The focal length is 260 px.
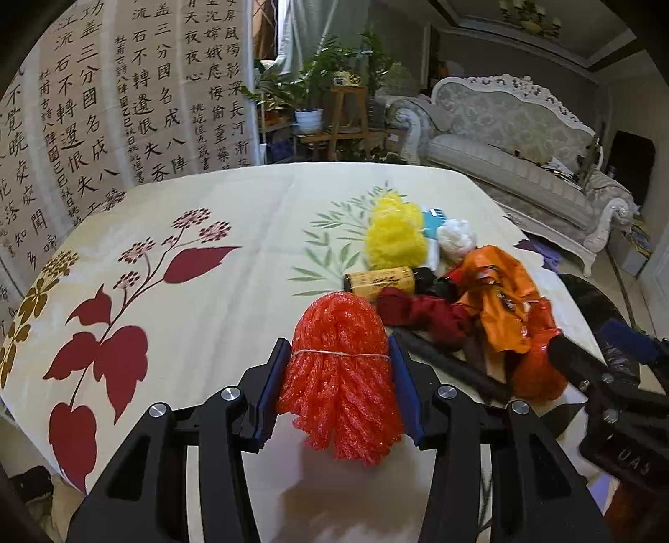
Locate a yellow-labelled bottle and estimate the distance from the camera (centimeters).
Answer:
[381, 282], 18.4 centimeters

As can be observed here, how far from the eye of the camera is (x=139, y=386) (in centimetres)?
13.1

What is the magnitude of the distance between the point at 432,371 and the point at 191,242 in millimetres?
274

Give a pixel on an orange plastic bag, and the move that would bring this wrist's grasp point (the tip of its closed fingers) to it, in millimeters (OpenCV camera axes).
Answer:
(506, 301), offset (111, -21, 12)

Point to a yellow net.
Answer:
[395,238]

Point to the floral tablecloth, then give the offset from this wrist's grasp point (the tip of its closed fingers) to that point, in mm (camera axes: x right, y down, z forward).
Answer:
[188, 293], offset (-132, -24, 70)

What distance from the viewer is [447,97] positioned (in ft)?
5.545

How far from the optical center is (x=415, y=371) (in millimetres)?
87

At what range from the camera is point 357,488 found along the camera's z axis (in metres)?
0.102

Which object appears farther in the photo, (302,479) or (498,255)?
(498,255)

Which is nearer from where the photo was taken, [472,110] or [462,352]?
[462,352]

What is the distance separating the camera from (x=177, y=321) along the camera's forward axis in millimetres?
177

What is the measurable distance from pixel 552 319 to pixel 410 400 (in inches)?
5.11

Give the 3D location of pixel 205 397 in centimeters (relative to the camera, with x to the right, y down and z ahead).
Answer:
(-8.4, 7.4, 13.5)

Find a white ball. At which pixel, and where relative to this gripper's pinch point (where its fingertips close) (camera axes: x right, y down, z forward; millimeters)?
(458,238), offset (106, -72, 75)

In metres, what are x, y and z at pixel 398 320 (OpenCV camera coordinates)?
(0.041, 0.027, 0.171)

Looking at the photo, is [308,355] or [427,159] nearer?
[308,355]

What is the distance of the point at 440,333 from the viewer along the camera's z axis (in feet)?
0.494

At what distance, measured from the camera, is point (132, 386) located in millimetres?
130

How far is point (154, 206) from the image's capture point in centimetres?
33.6

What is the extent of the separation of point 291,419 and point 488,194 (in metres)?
1.771

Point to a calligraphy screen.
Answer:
[105, 105]

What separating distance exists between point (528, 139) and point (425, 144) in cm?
97.4
